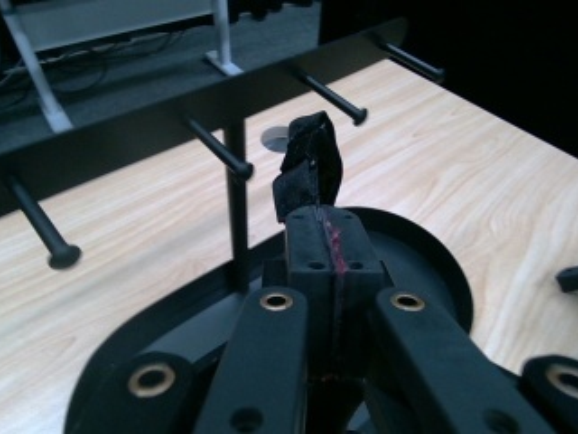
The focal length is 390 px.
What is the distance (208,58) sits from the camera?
6.055 ft

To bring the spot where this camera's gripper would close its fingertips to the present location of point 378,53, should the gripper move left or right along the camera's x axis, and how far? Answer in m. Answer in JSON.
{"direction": "right", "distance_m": 0.045}

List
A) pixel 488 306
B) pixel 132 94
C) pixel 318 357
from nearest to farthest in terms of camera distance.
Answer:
pixel 318 357 < pixel 488 306 < pixel 132 94

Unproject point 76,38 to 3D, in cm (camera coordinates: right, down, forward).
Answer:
(-78.6, -65.9, 142.4)

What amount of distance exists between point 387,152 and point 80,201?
326mm

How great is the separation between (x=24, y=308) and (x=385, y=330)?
1.057 feet

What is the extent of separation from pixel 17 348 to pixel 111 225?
0.122 metres

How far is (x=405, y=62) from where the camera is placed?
0.219 m

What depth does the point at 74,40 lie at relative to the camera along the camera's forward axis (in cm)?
142.4

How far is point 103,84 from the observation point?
1686 mm

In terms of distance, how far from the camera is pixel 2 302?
298mm

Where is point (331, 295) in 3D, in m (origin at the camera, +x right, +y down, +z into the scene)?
(0.009, 0.016, 0.081)

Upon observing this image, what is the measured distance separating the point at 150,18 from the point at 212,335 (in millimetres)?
1616

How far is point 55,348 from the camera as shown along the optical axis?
0.278 metres

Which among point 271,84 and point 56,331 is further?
point 56,331

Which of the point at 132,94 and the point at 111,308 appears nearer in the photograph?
the point at 111,308

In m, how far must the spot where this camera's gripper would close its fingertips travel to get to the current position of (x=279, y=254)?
0.224

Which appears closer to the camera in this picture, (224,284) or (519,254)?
(224,284)

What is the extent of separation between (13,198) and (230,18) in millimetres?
2304

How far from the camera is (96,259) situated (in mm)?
330

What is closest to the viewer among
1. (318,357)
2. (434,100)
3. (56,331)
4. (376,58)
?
(318,357)

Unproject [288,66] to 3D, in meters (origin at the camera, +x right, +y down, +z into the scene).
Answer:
(0.000, -0.070, 0.182)

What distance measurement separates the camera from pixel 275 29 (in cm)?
213.3

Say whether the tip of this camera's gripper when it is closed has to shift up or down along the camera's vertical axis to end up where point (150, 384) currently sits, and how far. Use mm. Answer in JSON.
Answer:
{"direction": "down", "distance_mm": 18}

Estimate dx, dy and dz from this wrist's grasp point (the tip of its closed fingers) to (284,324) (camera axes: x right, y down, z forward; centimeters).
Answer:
(-0.8, 1.0, -4.8)

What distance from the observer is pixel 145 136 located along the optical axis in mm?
151

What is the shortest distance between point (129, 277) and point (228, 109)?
206 mm
